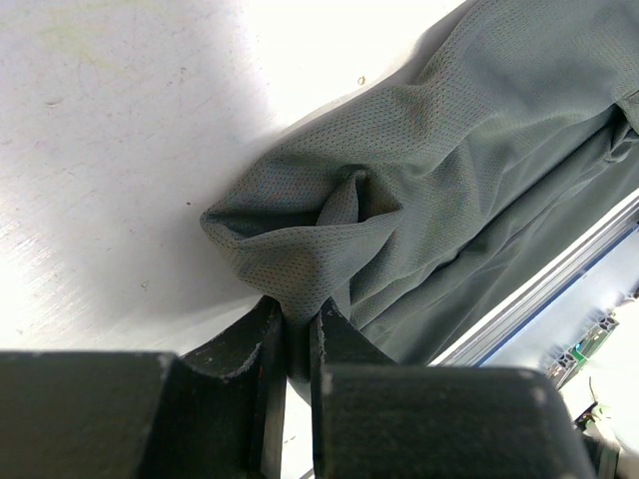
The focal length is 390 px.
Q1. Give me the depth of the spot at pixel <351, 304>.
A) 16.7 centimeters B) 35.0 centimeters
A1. A

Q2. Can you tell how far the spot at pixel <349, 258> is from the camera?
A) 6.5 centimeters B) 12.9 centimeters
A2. B

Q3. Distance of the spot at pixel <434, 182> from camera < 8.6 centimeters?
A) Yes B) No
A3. B

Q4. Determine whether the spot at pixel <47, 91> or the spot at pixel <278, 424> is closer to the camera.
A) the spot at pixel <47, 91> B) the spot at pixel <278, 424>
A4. A

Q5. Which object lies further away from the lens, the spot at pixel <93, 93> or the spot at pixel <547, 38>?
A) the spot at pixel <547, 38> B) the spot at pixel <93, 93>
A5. A

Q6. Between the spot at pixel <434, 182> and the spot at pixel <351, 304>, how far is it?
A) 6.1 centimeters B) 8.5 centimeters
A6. A

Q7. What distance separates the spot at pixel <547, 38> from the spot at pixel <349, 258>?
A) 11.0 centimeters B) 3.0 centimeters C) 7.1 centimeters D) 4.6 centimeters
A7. A

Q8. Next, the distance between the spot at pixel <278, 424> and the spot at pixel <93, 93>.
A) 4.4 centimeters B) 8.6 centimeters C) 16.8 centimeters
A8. B

